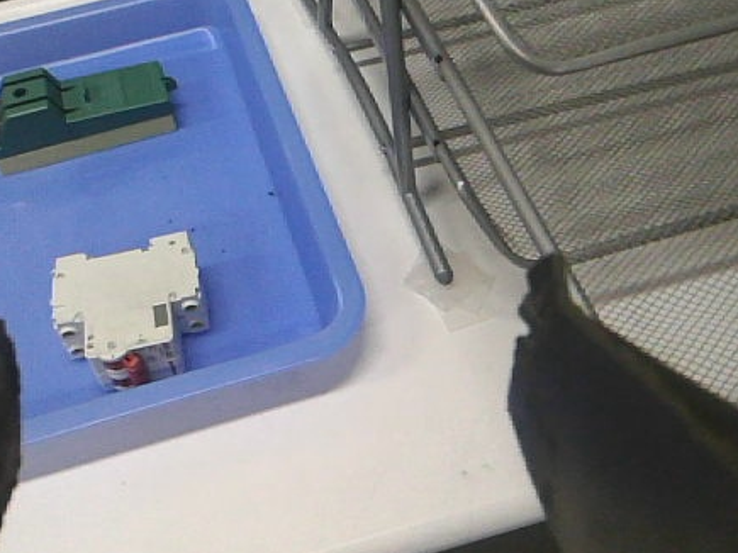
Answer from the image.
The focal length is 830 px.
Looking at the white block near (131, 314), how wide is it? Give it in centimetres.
Roughly 7.5cm.
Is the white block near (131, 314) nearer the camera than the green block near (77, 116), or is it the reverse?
The white block.
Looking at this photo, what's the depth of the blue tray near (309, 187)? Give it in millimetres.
Close to 470mm.
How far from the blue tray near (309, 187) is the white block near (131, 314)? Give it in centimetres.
~12.4cm
